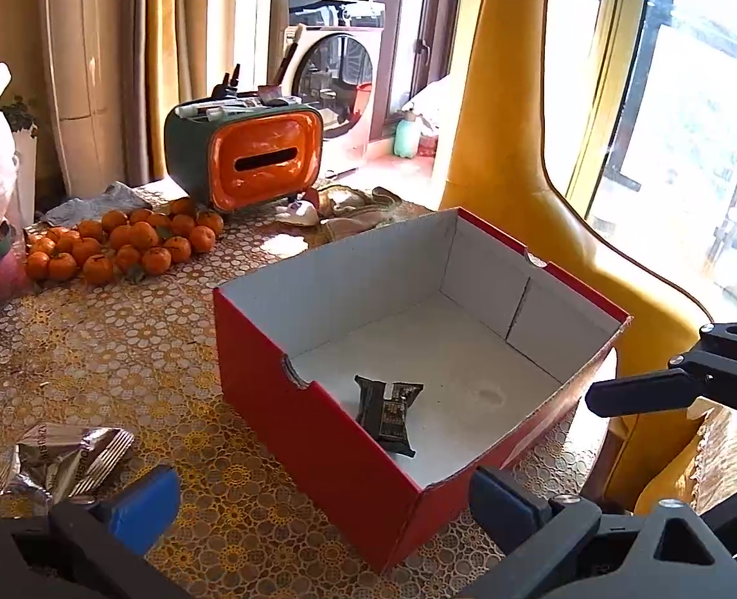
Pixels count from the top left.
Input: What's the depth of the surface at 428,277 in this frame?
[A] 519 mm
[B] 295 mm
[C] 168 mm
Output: A
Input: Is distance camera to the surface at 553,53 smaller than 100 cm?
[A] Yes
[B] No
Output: A
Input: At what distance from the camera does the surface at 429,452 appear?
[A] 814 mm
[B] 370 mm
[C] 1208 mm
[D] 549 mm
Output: B
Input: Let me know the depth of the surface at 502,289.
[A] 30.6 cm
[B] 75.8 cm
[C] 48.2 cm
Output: C
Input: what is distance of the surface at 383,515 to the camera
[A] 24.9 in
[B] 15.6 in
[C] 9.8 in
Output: C
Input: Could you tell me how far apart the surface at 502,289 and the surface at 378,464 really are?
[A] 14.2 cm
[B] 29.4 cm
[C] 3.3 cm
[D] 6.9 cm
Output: B
